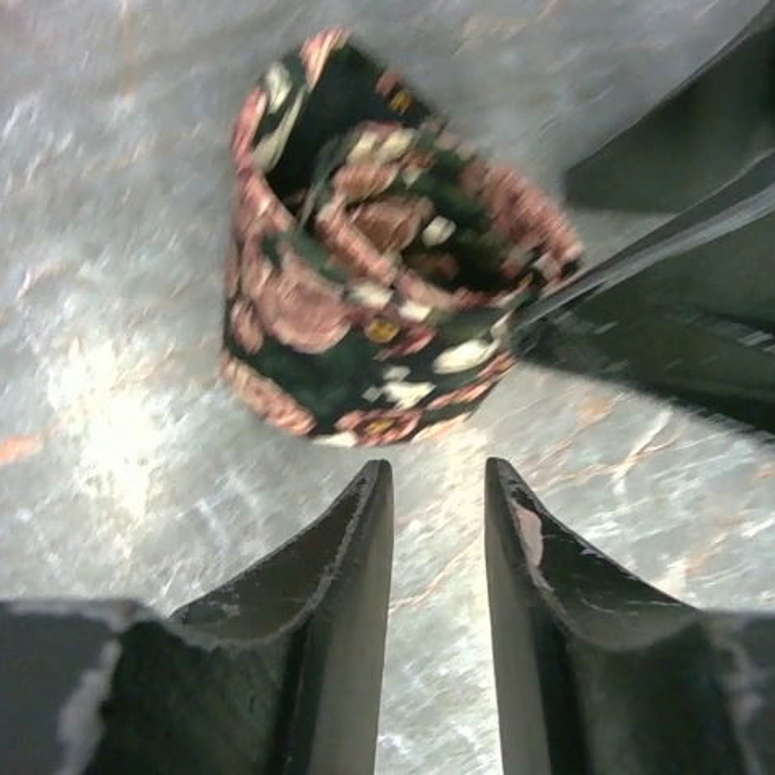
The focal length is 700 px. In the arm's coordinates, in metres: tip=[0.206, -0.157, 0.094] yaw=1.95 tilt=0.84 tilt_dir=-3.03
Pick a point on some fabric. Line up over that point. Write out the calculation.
Fabric: at (360, 249)
Going straight down, the gripper lands at: (385, 441)
Offset right in the picture ≈ -0.013 m
Offset up in the picture ≈ 0.049 m
Picture right, in the arm's axes = (cos(yaw), sin(yaw)) = (cos(1.95), sin(1.95)) = (-0.370, 0.929)
Picture up, in the arm's axes = (-sin(yaw), cos(yaw)) = (-0.929, -0.370)
Move = offset right * picture right + offset up * picture up = -0.013 * (-0.370, 0.929) + 0.049 * (-0.929, -0.370) = (-0.041, -0.030) m
Target = tip + move = (0.206, -0.157) + (-0.041, -0.030) = (0.165, -0.187) m
Distance to move = sqrt((-0.041)^2 + (-0.030)^2) = 0.051 m
Lined up before moving (within 0.02 m)? 0.051 >= 0.02, so no
